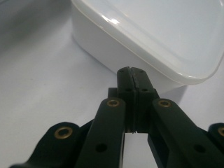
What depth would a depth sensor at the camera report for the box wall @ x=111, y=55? 12.6 cm
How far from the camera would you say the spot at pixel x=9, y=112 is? 12.4 cm
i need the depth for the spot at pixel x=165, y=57 9.9 cm
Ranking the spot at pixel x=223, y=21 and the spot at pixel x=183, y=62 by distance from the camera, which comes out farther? the spot at pixel x=223, y=21
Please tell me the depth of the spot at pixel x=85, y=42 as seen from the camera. 14.0 cm
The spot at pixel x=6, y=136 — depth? 11.9 cm
